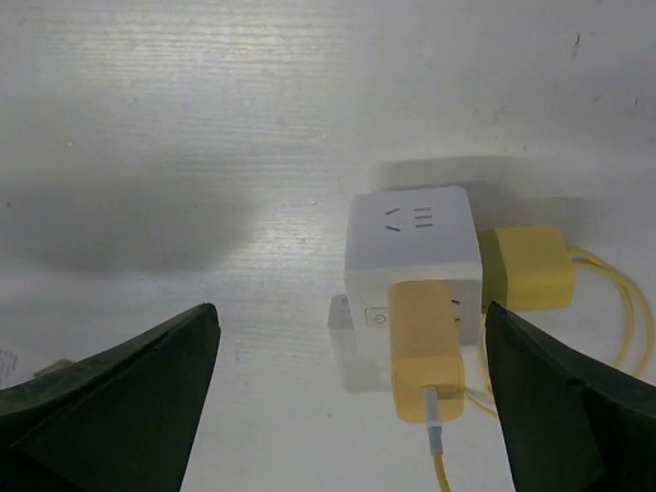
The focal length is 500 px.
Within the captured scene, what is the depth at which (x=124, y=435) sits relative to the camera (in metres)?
0.098

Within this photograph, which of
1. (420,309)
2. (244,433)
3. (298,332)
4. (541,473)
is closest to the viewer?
(541,473)

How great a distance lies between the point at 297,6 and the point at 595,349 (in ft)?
0.860

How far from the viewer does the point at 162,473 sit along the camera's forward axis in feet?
0.378

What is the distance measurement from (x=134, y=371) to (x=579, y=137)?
0.246 metres

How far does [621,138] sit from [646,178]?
0.027m

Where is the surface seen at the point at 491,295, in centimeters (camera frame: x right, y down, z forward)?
(7.8, 2.3, 23.1)

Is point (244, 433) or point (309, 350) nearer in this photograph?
point (309, 350)

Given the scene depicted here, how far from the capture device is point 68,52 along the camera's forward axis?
0.289 m

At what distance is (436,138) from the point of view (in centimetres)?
26.9

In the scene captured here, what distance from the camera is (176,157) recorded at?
298mm

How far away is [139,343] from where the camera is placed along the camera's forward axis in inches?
4.52

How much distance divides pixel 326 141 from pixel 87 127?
0.142 meters

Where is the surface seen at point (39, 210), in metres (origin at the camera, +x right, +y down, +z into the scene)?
(-0.181, -0.022, 0.325)

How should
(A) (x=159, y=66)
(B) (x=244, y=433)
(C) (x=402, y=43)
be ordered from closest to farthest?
1. (C) (x=402, y=43)
2. (A) (x=159, y=66)
3. (B) (x=244, y=433)

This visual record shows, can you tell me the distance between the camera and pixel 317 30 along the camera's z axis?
0.860 ft

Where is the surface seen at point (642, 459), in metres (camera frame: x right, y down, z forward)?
(0.040, 0.027, 0.060)

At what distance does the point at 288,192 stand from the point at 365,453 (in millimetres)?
190

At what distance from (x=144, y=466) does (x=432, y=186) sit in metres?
0.212

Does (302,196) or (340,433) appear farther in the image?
(340,433)

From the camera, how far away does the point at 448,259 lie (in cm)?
20.5

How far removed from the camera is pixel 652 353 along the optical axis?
28.6 centimetres
